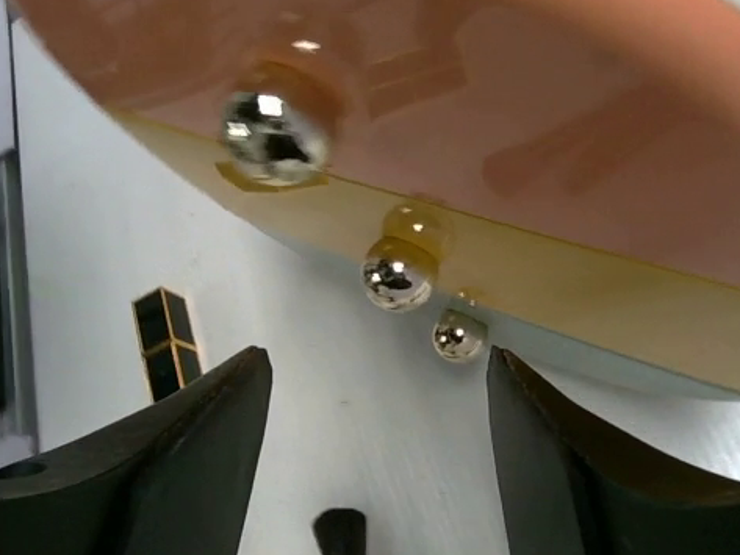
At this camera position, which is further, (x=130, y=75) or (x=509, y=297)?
(x=509, y=297)

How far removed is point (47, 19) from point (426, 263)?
0.369ft

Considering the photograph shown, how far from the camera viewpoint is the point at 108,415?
1.245 ft

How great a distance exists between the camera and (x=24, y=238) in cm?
46.6

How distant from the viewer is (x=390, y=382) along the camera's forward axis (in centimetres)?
31.6

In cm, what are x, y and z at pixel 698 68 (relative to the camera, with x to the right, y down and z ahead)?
(3.9, -2.5, 7.1)

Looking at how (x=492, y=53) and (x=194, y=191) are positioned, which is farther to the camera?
(x=194, y=191)

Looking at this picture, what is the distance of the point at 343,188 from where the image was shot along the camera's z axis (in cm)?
16.9

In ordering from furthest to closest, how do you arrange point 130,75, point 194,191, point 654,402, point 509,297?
point 194,191
point 654,402
point 509,297
point 130,75

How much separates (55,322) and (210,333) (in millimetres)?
129

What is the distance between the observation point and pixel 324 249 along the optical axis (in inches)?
9.99

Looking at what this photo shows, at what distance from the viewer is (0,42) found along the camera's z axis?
0.559 meters

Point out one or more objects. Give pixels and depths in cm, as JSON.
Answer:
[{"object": "gold-and-black case", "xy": [166, 341], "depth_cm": 35.4}, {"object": "white table", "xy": [107, 193], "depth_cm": 44.7}]

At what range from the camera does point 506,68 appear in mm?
87

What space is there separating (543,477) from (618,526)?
0.106 feet

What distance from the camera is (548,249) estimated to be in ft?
0.470

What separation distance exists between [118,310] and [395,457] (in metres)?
0.215

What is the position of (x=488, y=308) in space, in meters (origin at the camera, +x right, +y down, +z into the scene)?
(0.043, 0.011, 0.218)
